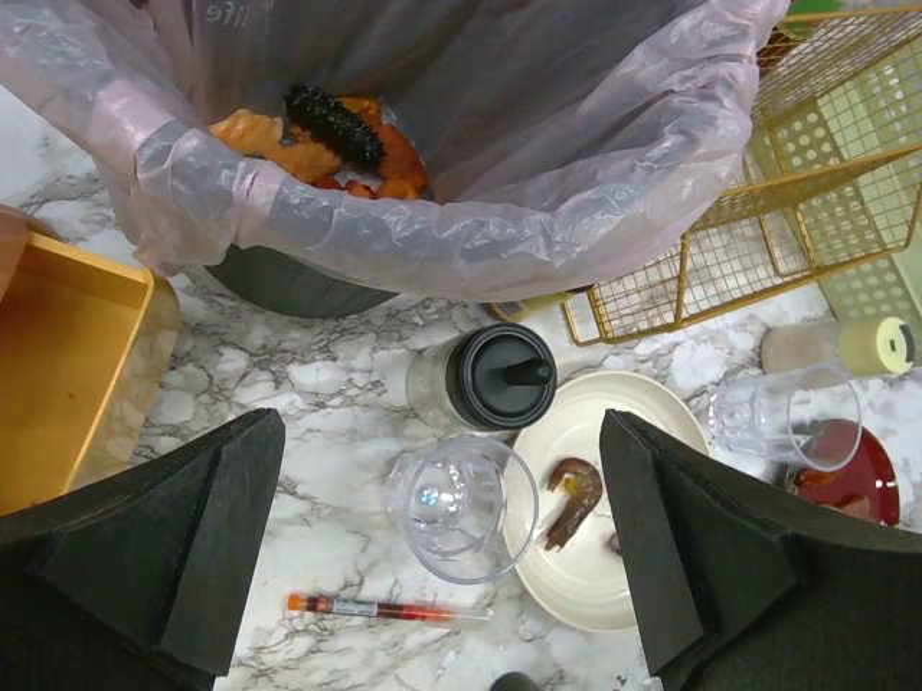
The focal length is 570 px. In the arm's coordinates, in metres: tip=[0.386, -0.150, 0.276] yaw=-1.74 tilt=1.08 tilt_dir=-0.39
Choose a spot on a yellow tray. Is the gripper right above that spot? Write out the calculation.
Yellow tray: at (91, 323)
Where the gripper would land: (316, 438)
Offset right in the picture ≈ -0.116 m
Offset up in the picture ≈ 0.051 m
Picture right, in the arm's axes = (cos(yaw), sin(yaw)) = (cos(-1.74), sin(-1.74)) = (-0.168, -0.986)
Picture up, in the arm's axes = (-sin(yaw), cos(yaw)) = (0.986, -0.168)
Move = offset right · picture right + offset up · picture up = -0.116 · (-0.168, -0.986) + 0.051 · (0.986, -0.168) = (0.070, 0.106) m
Target = tip + move = (0.386, -0.150) + (0.070, 0.106) = (0.456, -0.044) m
Distance to move = √(0.070² + 0.106²) = 0.127 m
Lined up (within 0.02 m)? 0.127 ≥ 0.02, so no
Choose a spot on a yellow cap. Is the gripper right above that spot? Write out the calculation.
Yellow cap: at (875, 346)
Where the gripper would land: (316, 438)
Offset right in the picture ≈ 0.416 m
Offset up in the picture ≈ 0.071 m
Picture right, in the arm's axes = (cos(yaw), sin(yaw)) = (cos(-1.74), sin(-1.74)) = (-0.168, -0.986)
Picture up, in the arm's axes = (-sin(yaw), cos(yaw)) = (0.986, -0.168)
Move = offset right · picture right + offset up · picture up = 0.416 · (-0.168, -0.986) + 0.071 · (0.986, -0.168) = (0.000, -0.422) m
Target = tip + move = (0.386, -0.150) + (0.000, -0.422) = (0.386, -0.572) m
Distance to move = √(0.000² + (-0.422)²) = 0.422 m
Lined up (within 0.02 m)? 0.422 ≥ 0.02, so no
